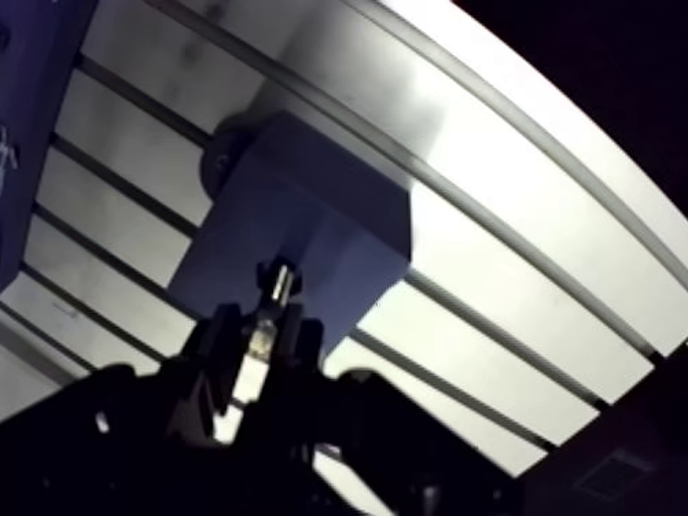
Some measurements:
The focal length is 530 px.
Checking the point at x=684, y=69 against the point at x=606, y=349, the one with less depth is the point at x=606, y=349.
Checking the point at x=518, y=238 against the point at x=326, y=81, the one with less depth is the point at x=326, y=81.
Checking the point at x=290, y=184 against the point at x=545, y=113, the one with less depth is the point at x=290, y=184.
